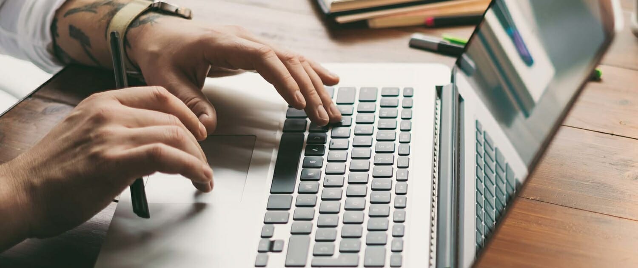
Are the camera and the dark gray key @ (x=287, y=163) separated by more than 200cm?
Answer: No
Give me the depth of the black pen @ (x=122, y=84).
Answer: Approximately 71.1cm
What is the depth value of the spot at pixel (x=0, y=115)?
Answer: Approximately 81.1cm
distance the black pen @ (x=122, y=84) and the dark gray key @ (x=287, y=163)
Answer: Approximately 15.0cm
